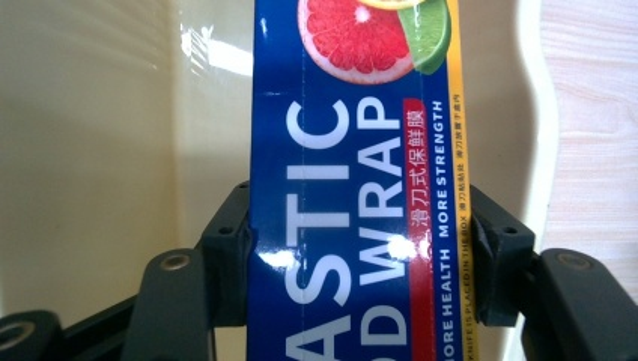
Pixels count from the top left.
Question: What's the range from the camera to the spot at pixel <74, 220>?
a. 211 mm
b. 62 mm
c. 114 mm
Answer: c.

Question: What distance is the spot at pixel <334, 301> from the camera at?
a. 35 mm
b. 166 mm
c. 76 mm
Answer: c.

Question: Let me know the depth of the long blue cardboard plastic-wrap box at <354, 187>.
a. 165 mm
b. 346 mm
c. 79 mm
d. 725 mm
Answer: c.

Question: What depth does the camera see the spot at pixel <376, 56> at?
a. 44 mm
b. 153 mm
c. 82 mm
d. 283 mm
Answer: c.

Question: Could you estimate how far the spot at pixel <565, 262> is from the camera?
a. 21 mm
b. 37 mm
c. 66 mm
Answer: c.

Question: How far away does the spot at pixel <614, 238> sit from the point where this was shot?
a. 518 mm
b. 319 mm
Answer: b.

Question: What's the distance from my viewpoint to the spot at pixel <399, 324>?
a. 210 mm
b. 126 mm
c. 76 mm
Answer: c.

